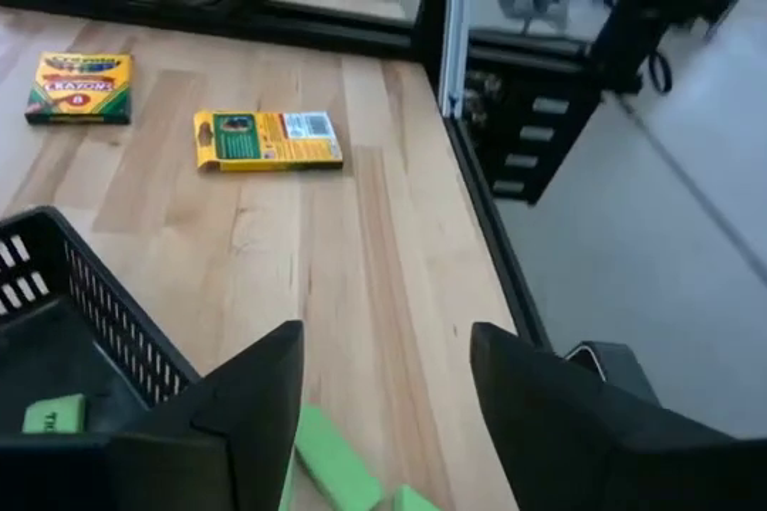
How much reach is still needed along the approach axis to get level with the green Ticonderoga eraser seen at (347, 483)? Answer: That'd be 0.064 meters.
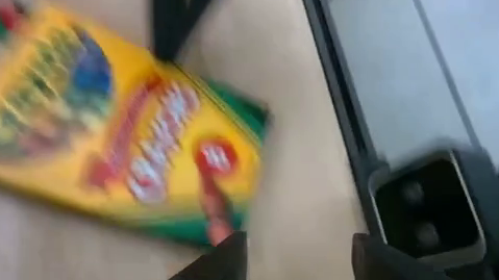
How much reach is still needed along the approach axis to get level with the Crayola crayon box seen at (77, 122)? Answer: That'd be 0.017 meters.
